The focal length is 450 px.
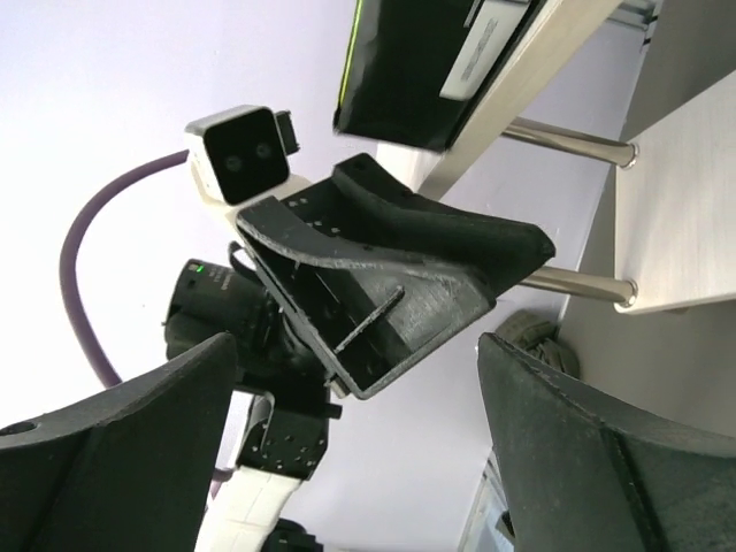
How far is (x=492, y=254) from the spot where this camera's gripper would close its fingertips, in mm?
61

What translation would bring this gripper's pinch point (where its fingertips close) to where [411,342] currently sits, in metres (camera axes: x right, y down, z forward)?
(0.020, 0.003, 0.017)

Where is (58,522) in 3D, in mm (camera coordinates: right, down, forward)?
(-44, 34, 63)

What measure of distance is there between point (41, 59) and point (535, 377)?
78.6 centimetres

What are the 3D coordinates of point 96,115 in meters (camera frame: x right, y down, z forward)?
(-0.390, -0.236, 0.640)

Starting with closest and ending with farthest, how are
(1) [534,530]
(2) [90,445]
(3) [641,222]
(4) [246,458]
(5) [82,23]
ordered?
1. (2) [90,445]
2. (1) [534,530]
3. (4) [246,458]
4. (3) [641,222]
5. (5) [82,23]

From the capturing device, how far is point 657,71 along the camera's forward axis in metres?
0.576

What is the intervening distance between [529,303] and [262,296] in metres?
0.592

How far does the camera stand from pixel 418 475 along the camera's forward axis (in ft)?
2.731

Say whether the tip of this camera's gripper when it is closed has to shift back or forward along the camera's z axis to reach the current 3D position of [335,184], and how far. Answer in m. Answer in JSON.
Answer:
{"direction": "forward", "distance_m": 0.079}

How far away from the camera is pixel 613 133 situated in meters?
0.685

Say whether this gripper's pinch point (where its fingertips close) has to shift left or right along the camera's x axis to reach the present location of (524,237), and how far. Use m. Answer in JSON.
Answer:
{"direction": "right", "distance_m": 0.058}

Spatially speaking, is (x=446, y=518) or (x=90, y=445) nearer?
(x=90, y=445)

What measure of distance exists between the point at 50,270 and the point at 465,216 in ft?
2.378

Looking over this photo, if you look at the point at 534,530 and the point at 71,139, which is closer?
the point at 534,530

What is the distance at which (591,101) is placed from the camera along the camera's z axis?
68.1cm

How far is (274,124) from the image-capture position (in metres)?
0.237

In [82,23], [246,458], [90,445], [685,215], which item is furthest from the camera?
[82,23]

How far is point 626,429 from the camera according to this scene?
2.90 inches

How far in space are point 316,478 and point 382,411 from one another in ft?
0.594

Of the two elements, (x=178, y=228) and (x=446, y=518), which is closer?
(x=178, y=228)

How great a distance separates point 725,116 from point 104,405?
0.506 meters

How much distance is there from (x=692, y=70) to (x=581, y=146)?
0.559 feet

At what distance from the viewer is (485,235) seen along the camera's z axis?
0.166 m

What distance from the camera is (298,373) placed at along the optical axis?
0.295m

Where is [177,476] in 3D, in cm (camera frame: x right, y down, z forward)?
(-4.3, 4.5, 10.1)

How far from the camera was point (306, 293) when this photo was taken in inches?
7.54
